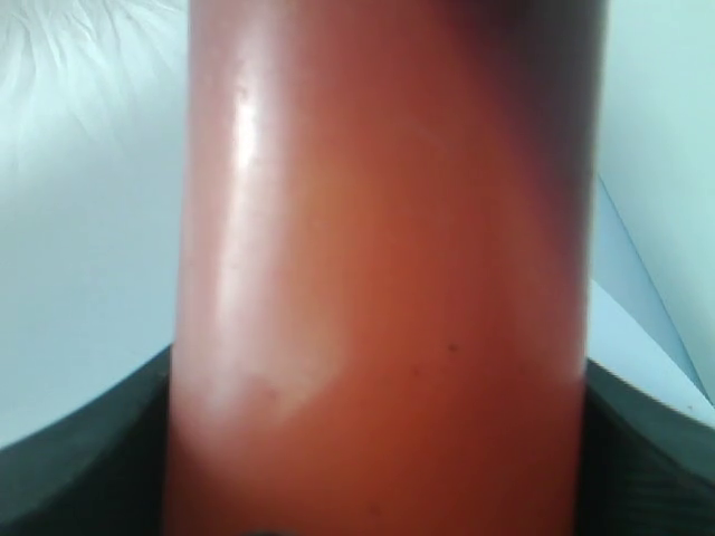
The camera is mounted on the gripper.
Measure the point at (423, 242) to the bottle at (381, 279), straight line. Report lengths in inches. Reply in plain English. Estimated: 0.3 inches.
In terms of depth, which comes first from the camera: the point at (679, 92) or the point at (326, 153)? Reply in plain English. The point at (326, 153), I think.
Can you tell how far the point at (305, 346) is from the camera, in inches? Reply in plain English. Roughly 2.7 inches.
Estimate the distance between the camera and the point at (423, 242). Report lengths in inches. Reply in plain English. About 2.7 inches from the camera.
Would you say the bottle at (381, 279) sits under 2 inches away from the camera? Nope.
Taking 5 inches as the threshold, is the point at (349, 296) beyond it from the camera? Nope.
